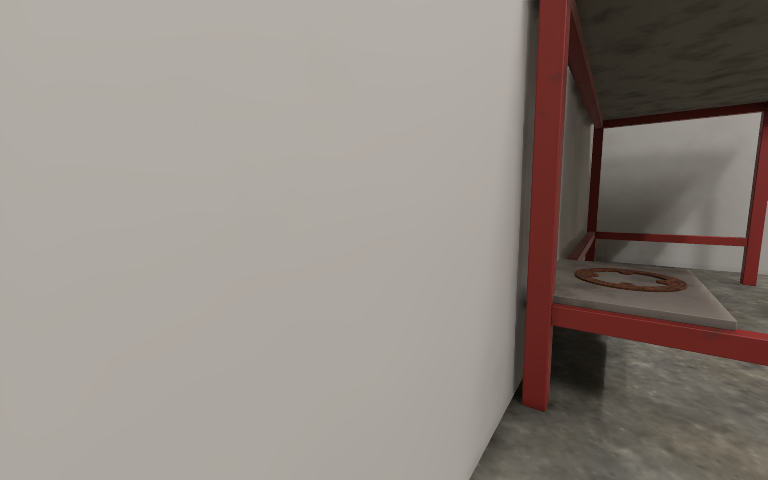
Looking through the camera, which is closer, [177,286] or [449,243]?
[177,286]

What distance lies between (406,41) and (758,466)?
72.6 cm

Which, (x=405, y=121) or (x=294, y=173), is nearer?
(x=294, y=173)

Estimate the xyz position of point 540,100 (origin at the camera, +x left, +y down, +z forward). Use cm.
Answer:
(-25.2, -22.5, 54.0)

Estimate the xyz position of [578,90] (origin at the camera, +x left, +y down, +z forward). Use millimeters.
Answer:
(-658, -506, 1133)

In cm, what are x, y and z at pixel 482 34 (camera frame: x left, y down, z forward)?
(-11.5, -23.9, 39.0)

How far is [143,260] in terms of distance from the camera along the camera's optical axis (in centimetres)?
12.4

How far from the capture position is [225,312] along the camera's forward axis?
0.151 meters

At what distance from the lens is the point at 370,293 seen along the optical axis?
24.1 cm

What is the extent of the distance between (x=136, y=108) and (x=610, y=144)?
2.226 metres

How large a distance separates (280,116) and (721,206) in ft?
7.287

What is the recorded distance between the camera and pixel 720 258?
5.378 feet

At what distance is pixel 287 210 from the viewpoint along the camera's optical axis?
0.176 meters

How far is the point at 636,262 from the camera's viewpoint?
6.008 ft

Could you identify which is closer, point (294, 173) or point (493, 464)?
point (294, 173)

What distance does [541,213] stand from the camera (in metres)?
0.558

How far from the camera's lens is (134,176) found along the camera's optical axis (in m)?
0.120

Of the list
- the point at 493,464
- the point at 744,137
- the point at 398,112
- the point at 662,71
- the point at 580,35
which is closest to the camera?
the point at 398,112

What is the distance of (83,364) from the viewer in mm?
111

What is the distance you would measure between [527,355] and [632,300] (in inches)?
7.50

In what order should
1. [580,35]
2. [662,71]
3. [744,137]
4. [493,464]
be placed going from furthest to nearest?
[744,137], [662,71], [580,35], [493,464]

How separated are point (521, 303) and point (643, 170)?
1.646 metres

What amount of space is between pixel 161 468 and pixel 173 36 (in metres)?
0.169
